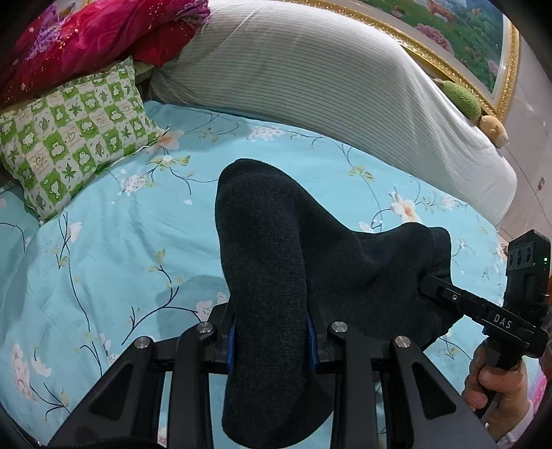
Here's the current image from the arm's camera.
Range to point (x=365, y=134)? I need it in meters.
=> roughly 0.47 m
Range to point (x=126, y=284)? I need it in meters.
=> roughly 0.19 m
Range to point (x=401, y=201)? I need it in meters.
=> roughly 0.44 m
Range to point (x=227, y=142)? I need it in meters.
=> roughly 0.42 m
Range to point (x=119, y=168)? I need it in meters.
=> roughly 0.29 m
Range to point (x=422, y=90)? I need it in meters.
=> roughly 0.36 m
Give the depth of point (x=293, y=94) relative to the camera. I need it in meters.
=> roughly 0.44 m
